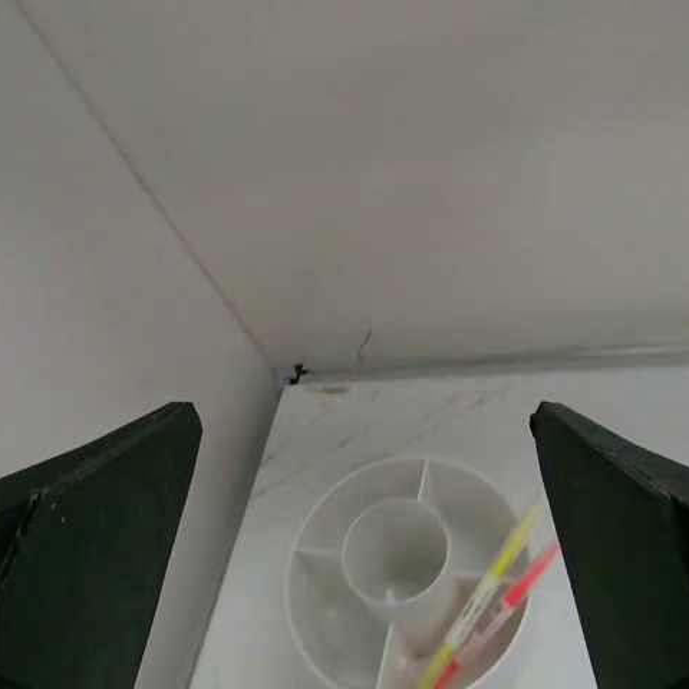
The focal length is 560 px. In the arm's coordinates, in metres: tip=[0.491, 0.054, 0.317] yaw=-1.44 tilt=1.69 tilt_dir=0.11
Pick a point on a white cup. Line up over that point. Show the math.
White cup: pixel (398, 553)
Where the gripper would land: (467, 667)
Error right in the picture ≈ -0.036 m
Error up in the picture ≈ 0.066 m
Picture right, in the arm's axes = (cos(yaw), sin(yaw)) = (cos(-1.44), sin(-1.44)) = (0.130, -0.991)
Picture up, in the arm's axes = (-sin(yaw), cos(yaw)) = (0.991, 0.130)
Move = error right × picture right + error up × picture up = -0.036 × (0.130, -0.991) + 0.066 × (0.991, 0.130) = (0.061, 0.044) m
Goal = tip + move = (0.491, 0.054) + (0.061, 0.044) = (0.552, 0.098) m
Length of the move = √(0.061² + 0.044²) = 0.075 m
Lined up before the move (within 0.02 m)? 0.075 ≥ 0.02, so no
